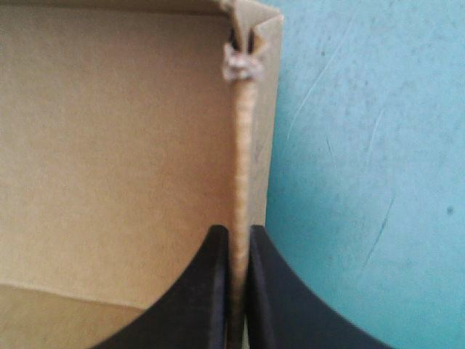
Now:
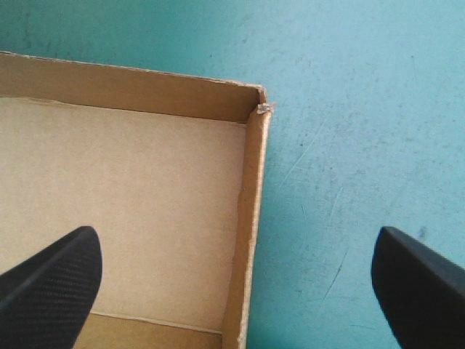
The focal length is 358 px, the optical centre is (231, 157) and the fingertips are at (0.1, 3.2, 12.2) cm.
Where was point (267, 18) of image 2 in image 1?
out of view
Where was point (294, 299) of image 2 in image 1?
[323, 268]
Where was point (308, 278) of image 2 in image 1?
[341, 240]
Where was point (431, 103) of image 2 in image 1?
out of view
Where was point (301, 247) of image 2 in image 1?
[329, 198]
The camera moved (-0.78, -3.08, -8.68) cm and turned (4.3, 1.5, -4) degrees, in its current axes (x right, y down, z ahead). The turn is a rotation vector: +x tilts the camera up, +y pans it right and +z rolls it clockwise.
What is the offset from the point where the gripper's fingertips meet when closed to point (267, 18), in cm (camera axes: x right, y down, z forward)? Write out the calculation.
In image 1: out of view, so can't triangulate
Depth ~ 31.6 cm
Right of the camera = (x - centre x) * depth / focal length = (267 - 231) * 31.6 / 358 = 3.2 cm
Down from the camera = (y - centre y) * depth / focal length = (18 - 157) * 31.6 / 358 = -12.3 cm
From the fingertips = (right, down, depth) - fingertips = (3.2, -12.3, 31.6) - (0.1, 3.2, 12.2) = (3.1, -15.5, 19.4) cm
Between the fingers? no
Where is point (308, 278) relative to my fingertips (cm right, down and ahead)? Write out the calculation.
In image 1: (341, 240)
Lens distortion: small
Without the rotation = (341, 240) rotated by (-4.3, -1.5, 4) degrees = (326, 275)
Disparity in x = 326 - 308 = 18 px
Pixels from centre = 326 - 231 = 95 px
Depth = (focal length * move right - pixels from centre * move ahead) / disparity = (358 * (-0.78) - 95 * (-8.68)) / 18 = (-279.24 - (-824.6)) / 18 = 545.36 / 18 = 30.3 cm
Right of the camera = (x - centre x) * depth / focal length = (308 - 231) * 30.3 / 358 = 6.5 cm
Down from the camera = (y - centre y) * depth / focal length = (278 - 157) * 30.3 / 358 = 10.2 cm
From the fingertips = (right, down, depth) - fingertips = (6.5, 10.2, 30.3) - (0.1, 3.2, 12.2) = (6.4, 7.0, 18.1) cm
Between the fingers? no
